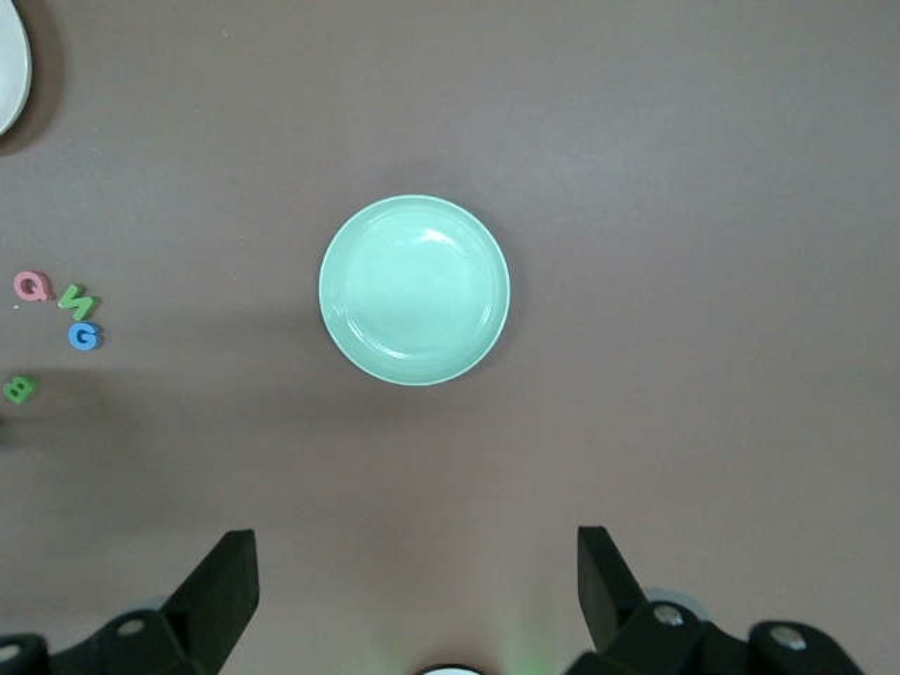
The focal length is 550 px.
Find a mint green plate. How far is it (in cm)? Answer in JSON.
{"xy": [414, 277], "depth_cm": 58.3}
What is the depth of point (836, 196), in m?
0.555
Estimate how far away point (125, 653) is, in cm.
9.7
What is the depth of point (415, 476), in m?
0.631
